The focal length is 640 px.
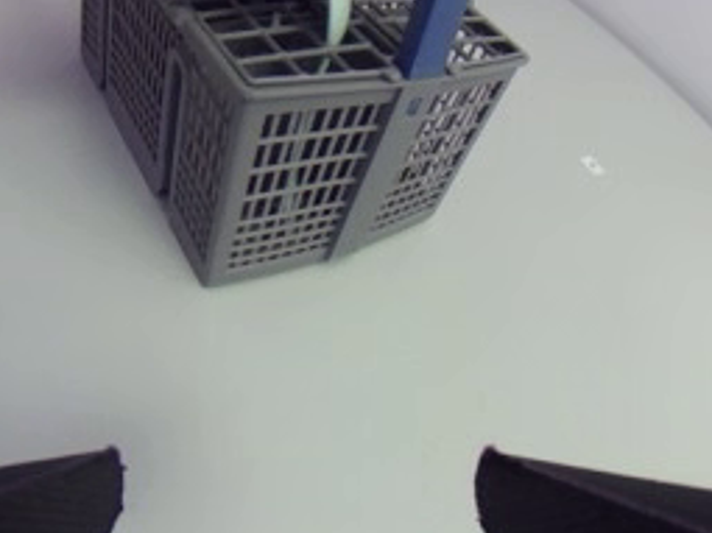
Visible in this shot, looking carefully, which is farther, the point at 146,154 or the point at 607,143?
the point at 607,143

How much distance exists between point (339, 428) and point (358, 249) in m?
0.104

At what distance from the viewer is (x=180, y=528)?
22.1 cm

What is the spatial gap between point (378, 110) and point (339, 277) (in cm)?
10.2

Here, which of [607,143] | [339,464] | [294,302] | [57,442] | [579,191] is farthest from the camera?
[607,143]

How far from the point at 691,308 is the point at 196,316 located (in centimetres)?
32.8

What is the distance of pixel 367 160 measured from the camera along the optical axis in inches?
10.41

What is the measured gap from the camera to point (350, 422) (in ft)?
0.893

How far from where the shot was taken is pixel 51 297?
0.264 meters

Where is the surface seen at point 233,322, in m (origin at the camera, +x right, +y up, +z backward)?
(-0.056, -0.025, -0.285)

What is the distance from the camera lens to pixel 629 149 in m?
0.503

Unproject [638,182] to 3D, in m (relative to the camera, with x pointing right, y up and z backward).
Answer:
(0.227, 0.069, -0.473)

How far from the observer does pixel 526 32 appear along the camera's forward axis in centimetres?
58.7

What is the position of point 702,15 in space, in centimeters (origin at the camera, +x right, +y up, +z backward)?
(38.4, 27.9, -58.6)

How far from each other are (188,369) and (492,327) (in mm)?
160

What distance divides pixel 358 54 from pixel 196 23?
0.205 feet

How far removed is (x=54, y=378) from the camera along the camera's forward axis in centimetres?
24.2

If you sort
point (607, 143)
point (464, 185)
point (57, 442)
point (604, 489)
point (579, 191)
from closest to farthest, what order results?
point (604, 489), point (57, 442), point (464, 185), point (579, 191), point (607, 143)

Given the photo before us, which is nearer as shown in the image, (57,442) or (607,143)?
(57,442)

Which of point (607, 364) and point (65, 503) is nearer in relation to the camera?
point (65, 503)

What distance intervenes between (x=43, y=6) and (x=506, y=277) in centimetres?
37.5

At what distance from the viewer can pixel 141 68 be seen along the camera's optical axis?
0.926ft

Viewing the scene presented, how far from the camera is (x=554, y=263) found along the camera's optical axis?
37.8cm
